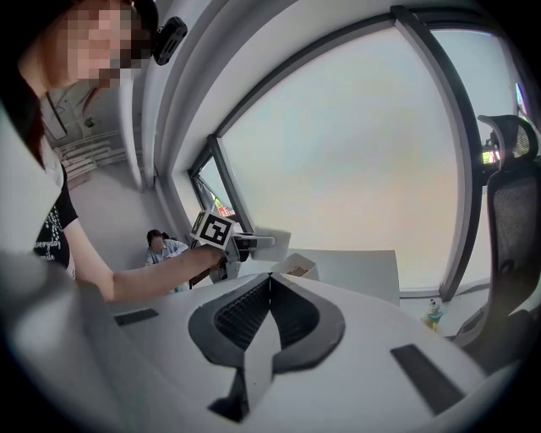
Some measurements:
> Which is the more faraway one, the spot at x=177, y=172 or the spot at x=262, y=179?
The spot at x=177, y=172 is deeper.
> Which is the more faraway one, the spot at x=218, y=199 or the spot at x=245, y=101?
The spot at x=218, y=199 is deeper.
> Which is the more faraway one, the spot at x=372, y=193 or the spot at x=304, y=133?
The spot at x=304, y=133 is deeper.
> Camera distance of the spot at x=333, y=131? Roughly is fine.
56 cm or so.
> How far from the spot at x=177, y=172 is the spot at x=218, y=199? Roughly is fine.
I get 69 cm.
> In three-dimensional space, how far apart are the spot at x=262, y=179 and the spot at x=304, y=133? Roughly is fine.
Close to 47 cm.
